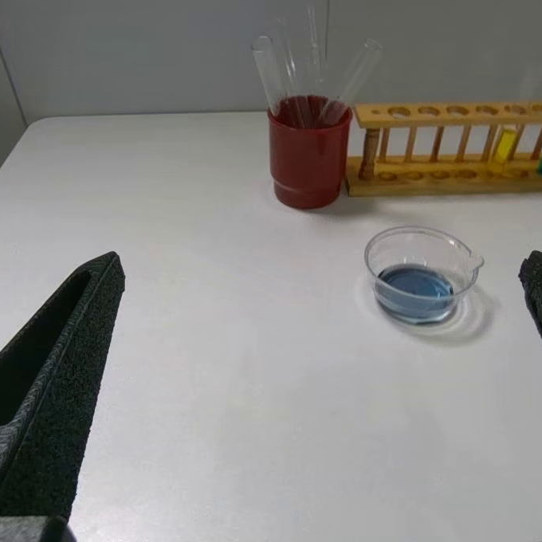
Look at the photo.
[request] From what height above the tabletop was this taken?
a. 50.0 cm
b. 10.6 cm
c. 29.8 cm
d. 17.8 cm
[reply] c. 29.8 cm
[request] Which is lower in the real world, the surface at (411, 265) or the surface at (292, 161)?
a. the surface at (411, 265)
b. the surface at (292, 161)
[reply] a. the surface at (411, 265)
